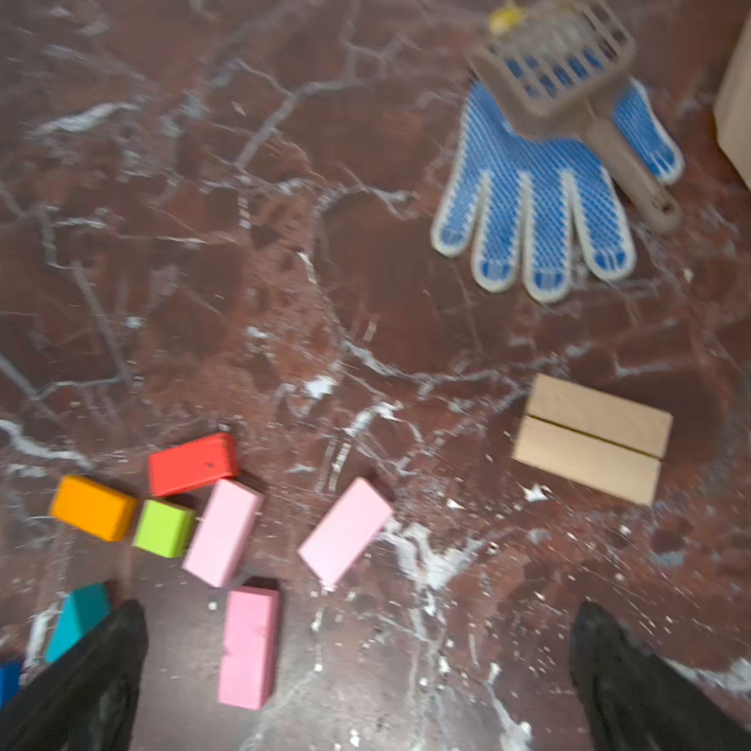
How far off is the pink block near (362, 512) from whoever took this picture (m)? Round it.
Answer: Approximately 0.27 m.
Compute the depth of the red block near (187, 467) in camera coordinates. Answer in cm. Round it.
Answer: The camera is 30 cm from the red block near (187, 467).
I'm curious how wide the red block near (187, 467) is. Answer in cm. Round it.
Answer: Maybe 3 cm.
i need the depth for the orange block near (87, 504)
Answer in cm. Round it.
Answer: 31 cm or so.
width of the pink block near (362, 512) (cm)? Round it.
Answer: Approximately 3 cm.
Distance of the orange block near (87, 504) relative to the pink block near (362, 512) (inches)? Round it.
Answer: About 8 in.
